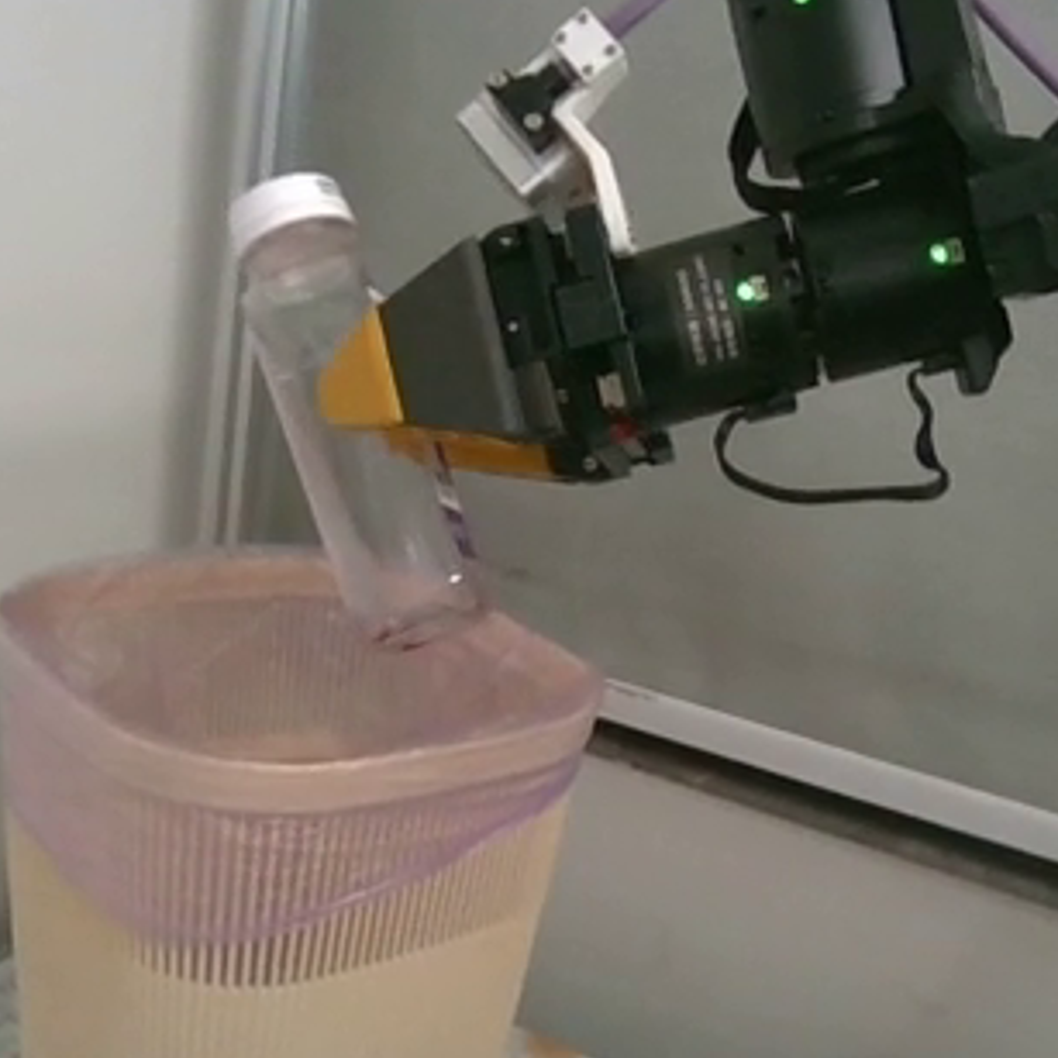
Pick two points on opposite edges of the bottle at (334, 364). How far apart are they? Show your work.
Real span ≈ 16.6 cm
Opposite edges: (270, 179), (430, 638)
Span in the image = √((430 - 270)² + (638 - 179)²) = 486 px
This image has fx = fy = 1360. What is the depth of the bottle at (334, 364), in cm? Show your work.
Distance from the camera = focal length · real span / span in the image = 1360 · 16.6 / 486 = 46.5 cm
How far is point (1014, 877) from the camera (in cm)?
85.1
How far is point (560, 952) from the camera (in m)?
1.014
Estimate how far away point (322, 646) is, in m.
0.760
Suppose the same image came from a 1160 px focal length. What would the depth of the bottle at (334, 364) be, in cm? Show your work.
Distance from the camera = focal length · real span / span in the image = 1160 · 16.6 / 486 = 39.6 cm
